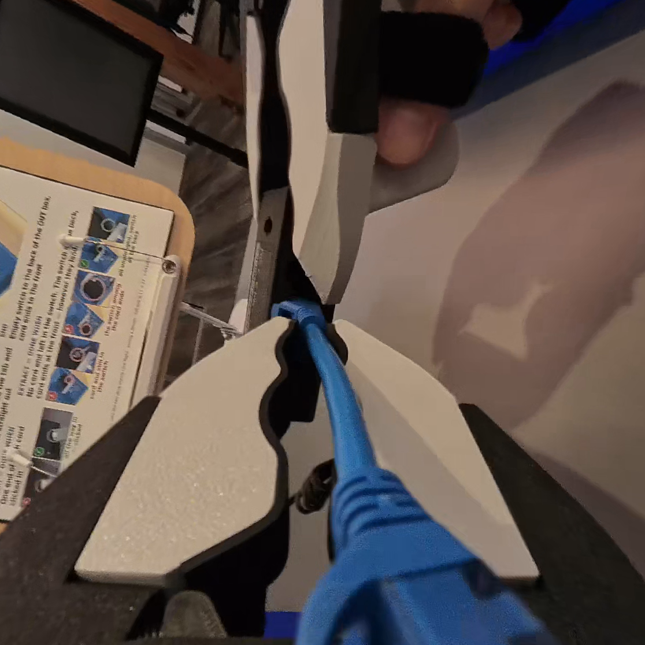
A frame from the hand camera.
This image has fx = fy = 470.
the spot at (455, 32) vs the spot at (396, 526) farther: The spot at (455, 32)
farther target (the spot at (221, 32), the spot at (491, 170)): The spot at (221, 32)
direct distance the spot at (221, 32)–the spot at (396, 526): 4.217 m
measured depth of the spot at (274, 232): 0.174 m
z offset the spot at (579, 496) from the spot at (147, 501): 0.150 m
